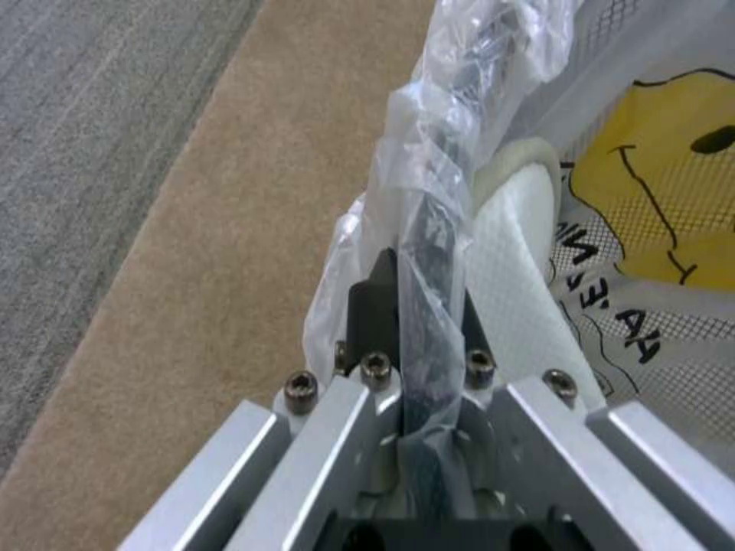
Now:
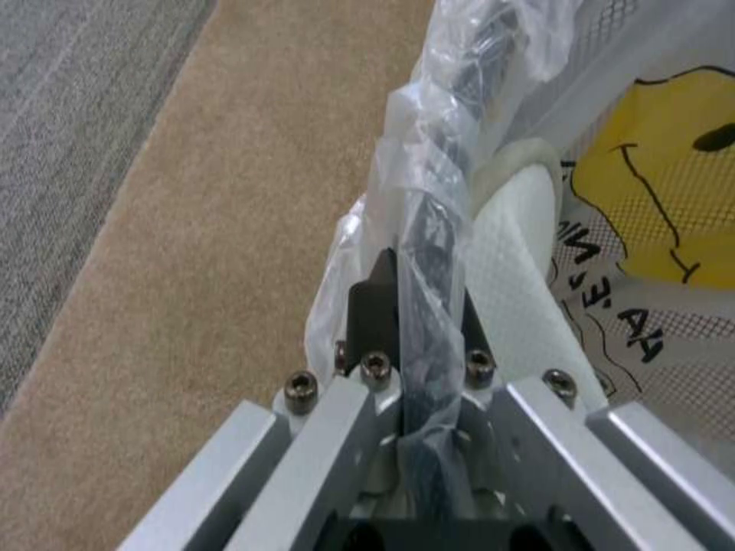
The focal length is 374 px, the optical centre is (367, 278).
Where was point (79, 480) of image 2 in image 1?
[121, 455]
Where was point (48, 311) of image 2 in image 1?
[93, 295]
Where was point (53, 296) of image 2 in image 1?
[98, 281]
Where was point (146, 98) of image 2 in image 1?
[187, 102]
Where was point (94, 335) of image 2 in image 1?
[136, 321]
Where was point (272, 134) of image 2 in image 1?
[304, 146]
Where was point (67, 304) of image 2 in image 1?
[112, 290]
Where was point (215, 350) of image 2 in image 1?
[249, 344]
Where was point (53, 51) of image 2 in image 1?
[101, 52]
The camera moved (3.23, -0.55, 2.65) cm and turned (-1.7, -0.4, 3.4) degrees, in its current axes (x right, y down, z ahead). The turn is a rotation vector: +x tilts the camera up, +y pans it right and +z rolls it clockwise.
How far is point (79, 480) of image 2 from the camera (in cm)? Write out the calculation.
In image 1: (121, 455)
Lens distortion: small, but non-square pixels can throw off triangulation
Depth: about 31.7 cm
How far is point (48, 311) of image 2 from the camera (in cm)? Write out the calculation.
In image 1: (93, 295)
Lens distortion: small
With the camera's turn undone = (93, 295) rotated by (1.7, 0.4, -3.4) degrees = (99, 300)
Disparity in x = 99 - 48 = 51 px
Pixels from centre = 99 - 367 = -268 px
Depth = (focal length * move right - pixels from centre * move ahead) / disparity = (374 * 3.23 - (-268) * 2.65) / 51 = (1208.02 - (-710.2)) / 51 = 1918.22 / 51 = 37.6 cm
